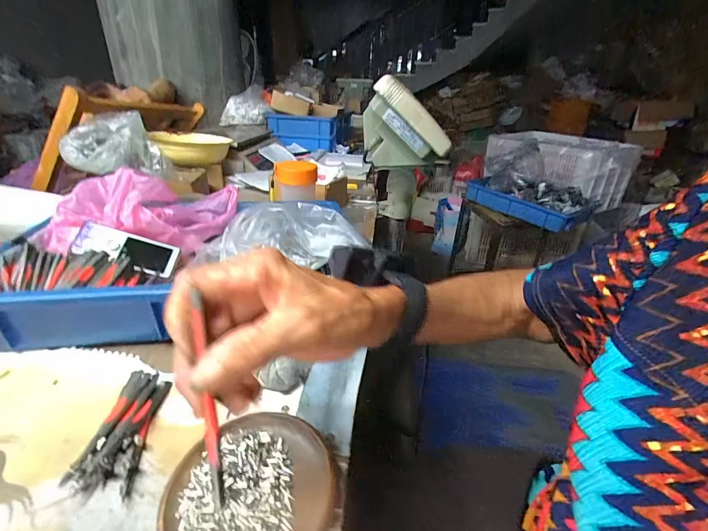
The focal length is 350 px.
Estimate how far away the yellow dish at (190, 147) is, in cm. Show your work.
Edges: (149, 138), (232, 141)
True size: about 20.5 cm
Size in the image = sqrt((232 - 149)^2 + (141 - 138)^2) = 83 px
Distance = focal length * true size / size in the image = 350 * 20.5 / 83 = 86.4 cm
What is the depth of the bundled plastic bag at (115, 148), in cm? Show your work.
Edges: (62, 160), (170, 163)
True size: about 21.1 cm
Size in the image = sqrt((170 - 62)^2 + (163 - 160)^2) = 108 px
Distance = focal length * true size / size in the image = 350 * 21.1 / 108 = 68.4 cm
